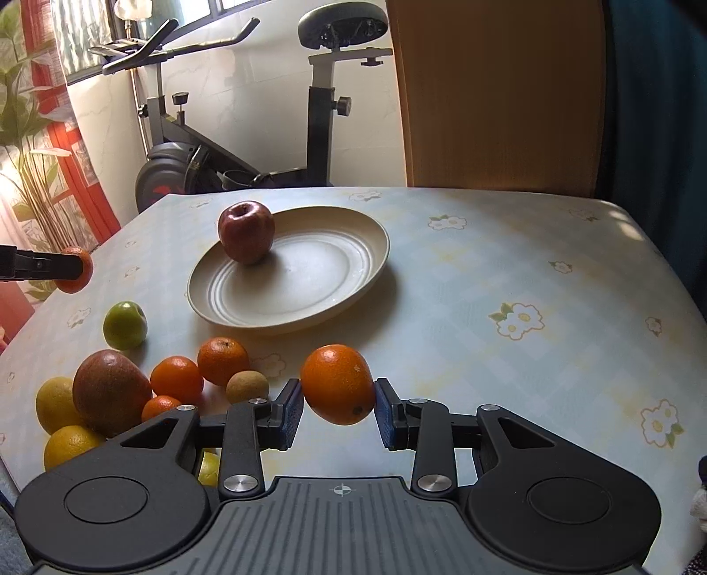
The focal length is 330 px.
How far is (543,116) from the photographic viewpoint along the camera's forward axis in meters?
0.340

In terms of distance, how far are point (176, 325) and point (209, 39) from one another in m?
1.181

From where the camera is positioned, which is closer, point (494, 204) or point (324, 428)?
point (324, 428)

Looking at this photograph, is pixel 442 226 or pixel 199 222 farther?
pixel 199 222

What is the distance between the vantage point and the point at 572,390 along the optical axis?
177 mm

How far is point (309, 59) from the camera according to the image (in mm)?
624

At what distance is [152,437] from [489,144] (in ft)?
1.655

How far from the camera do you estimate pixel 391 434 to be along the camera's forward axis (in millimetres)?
100

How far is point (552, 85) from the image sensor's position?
0.302 meters

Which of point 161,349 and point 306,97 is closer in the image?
point 161,349

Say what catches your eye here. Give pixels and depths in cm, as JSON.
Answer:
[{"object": "brownish fruit", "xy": [110, 391], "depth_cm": 17.2}, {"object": "red apple", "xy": [245, 239], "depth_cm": 31.0}, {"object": "green apple", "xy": [124, 325], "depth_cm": 25.7}, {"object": "cream plate", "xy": [309, 288], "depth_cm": 29.6}, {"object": "wooden panel", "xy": [499, 89], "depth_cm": 33.8}]

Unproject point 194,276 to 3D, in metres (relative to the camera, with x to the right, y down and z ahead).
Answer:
(-0.145, -0.033, 0.306)

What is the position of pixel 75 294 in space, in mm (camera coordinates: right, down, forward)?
(-408, -23, 390)

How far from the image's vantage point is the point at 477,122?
385 millimetres

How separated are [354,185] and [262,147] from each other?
15.10 inches

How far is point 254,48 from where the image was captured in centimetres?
84.8

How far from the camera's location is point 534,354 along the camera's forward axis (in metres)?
0.205

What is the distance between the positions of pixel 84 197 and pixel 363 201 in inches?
32.55
